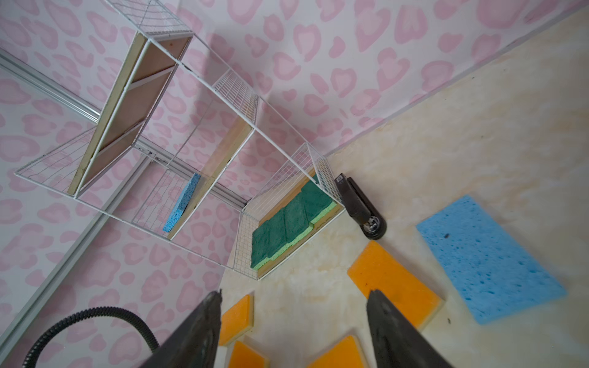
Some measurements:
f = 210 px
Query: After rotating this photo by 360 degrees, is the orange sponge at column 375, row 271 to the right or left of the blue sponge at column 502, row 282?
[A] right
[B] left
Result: [B]
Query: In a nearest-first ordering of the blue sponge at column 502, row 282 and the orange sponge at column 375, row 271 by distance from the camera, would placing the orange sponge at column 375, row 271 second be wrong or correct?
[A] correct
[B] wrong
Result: [A]
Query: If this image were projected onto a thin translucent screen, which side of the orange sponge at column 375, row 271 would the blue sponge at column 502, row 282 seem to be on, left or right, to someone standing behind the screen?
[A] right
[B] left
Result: [B]
